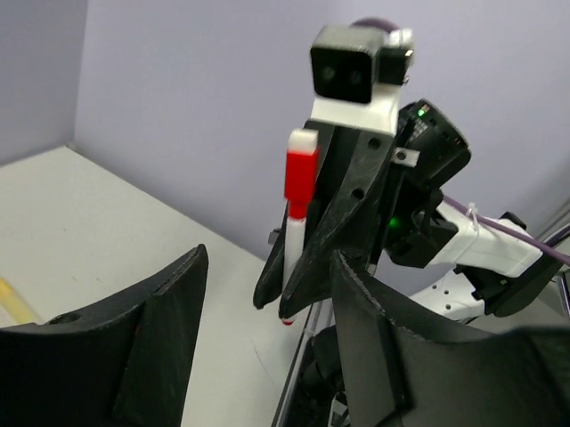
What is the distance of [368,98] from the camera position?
0.739ft

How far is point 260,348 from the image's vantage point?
639 millimetres

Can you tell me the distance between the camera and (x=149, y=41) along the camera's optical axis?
27.85 inches

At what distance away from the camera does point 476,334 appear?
2.66 inches

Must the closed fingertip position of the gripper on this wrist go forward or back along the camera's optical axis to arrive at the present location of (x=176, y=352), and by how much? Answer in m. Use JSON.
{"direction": "back", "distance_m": 0.042}

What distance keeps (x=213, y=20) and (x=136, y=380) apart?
0.717 meters

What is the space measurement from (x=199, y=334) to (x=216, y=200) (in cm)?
33.5

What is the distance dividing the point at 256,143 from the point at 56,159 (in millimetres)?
459

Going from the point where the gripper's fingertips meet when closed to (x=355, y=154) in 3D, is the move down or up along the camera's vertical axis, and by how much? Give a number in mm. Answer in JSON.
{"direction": "up", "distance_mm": 54}

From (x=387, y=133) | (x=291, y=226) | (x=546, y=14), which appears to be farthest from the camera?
(x=546, y=14)

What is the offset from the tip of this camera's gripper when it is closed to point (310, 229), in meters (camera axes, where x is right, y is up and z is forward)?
(0.021, 0.010, 0.043)

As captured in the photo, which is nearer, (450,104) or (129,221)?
(450,104)

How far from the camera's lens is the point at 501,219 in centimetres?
46.4

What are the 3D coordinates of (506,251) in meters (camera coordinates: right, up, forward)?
(0.267, -0.043, 0.414)

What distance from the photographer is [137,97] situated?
77.0 cm

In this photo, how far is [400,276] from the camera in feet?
2.651

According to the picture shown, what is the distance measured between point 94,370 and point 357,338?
0.067m

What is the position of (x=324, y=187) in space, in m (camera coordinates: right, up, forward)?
(0.025, 0.017, 0.212)

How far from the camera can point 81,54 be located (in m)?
0.752

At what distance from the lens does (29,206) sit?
25.78 inches

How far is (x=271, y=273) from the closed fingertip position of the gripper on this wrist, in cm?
3.0

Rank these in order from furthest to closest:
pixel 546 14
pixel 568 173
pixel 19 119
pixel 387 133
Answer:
pixel 19 119, pixel 568 173, pixel 546 14, pixel 387 133

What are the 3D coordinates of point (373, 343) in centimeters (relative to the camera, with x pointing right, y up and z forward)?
(2.1, -3.0, 8.2)

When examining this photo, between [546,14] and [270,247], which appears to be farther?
[270,247]

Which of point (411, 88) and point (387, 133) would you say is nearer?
point (387, 133)

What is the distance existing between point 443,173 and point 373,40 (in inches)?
5.60

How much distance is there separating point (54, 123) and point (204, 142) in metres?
0.347
